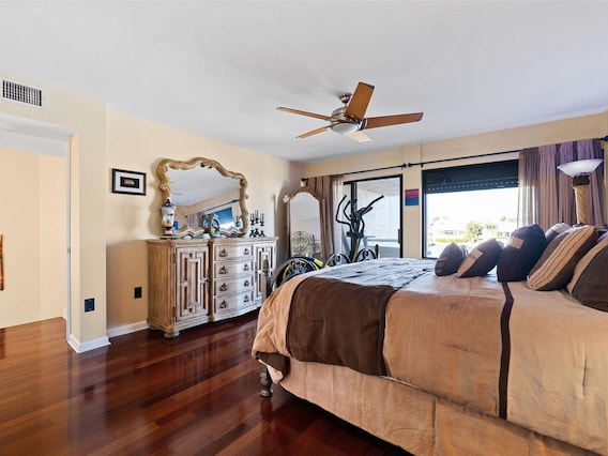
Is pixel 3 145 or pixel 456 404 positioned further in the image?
pixel 3 145

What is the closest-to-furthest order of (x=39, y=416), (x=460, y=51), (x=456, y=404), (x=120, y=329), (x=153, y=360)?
(x=456, y=404), (x=39, y=416), (x=460, y=51), (x=153, y=360), (x=120, y=329)

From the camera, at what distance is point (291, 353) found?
1.74 metres

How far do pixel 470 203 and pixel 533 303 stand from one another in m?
3.10

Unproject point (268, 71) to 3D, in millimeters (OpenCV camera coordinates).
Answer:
(-284, -1220, 2262)

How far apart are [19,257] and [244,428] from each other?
3780 mm

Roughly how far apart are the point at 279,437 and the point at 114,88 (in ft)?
9.77

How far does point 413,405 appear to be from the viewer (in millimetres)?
1443

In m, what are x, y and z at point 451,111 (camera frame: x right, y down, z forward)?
(1.54, -1.22, 3.16)

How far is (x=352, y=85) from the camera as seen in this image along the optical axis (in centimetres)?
251

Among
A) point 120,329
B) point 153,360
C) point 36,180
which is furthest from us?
point 36,180

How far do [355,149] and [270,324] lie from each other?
341 centimetres

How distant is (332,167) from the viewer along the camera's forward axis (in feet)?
17.1

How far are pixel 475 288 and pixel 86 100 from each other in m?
3.46

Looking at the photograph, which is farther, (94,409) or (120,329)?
(120,329)

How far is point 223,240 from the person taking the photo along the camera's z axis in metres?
3.47

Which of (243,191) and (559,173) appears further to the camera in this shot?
(243,191)

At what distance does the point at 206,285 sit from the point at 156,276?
54 centimetres

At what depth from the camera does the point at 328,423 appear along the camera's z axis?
172cm

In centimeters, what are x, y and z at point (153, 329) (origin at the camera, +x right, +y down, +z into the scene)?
(-170, 114, 320)

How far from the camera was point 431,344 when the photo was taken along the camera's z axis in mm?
1331

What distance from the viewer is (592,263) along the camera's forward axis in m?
1.32

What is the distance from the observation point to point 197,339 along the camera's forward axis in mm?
2941
